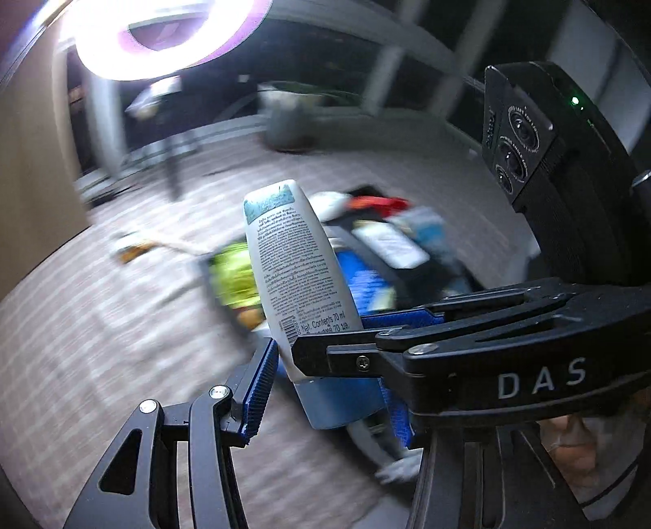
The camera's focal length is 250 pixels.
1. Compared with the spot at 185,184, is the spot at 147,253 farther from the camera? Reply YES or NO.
NO
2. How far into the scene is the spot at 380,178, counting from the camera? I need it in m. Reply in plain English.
Maybe 0.596 meters.
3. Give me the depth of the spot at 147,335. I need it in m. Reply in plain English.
Looks like 0.244 meters.
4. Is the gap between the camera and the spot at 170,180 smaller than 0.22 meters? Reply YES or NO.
NO
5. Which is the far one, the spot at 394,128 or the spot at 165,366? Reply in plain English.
That's the spot at 394,128.
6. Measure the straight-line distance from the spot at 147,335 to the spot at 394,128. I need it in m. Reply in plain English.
1.077 meters or so.
